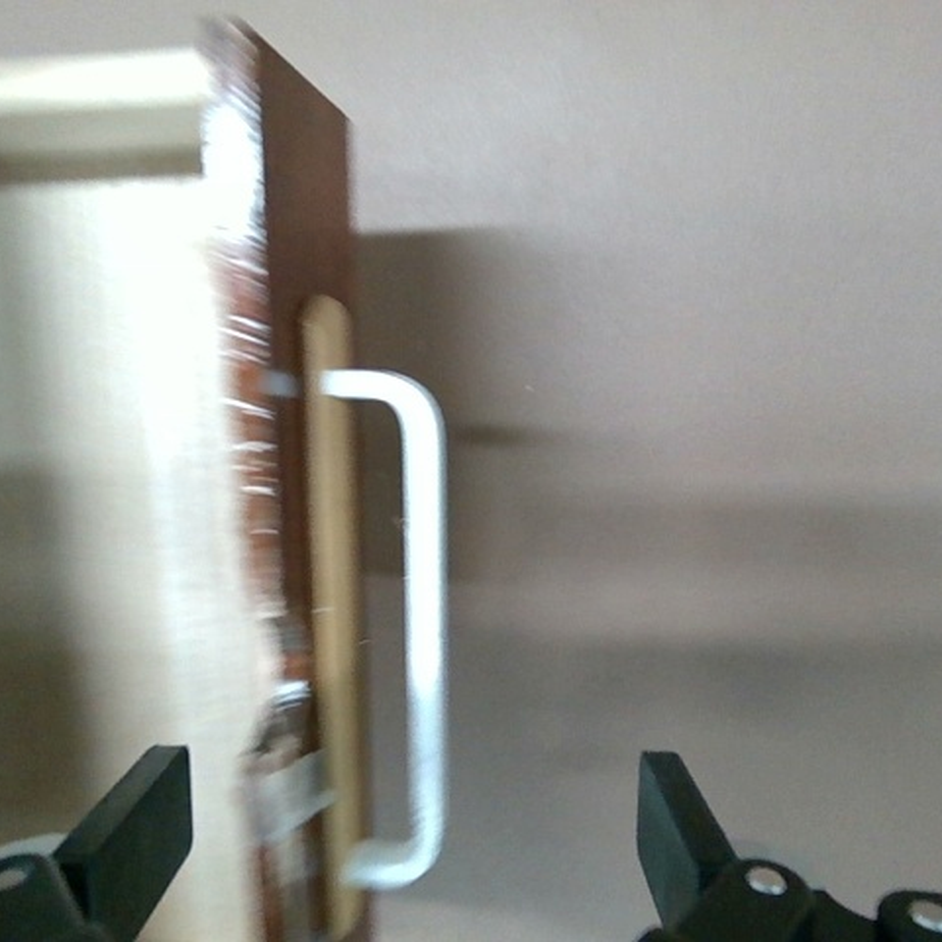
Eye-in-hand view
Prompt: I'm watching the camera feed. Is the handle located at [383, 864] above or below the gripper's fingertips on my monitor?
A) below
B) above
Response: A

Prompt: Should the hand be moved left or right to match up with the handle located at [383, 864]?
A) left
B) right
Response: A

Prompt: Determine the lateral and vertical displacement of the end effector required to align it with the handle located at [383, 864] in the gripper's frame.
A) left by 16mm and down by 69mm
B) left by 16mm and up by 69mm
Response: A

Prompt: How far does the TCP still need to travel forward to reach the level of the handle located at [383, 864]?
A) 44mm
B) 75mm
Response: B

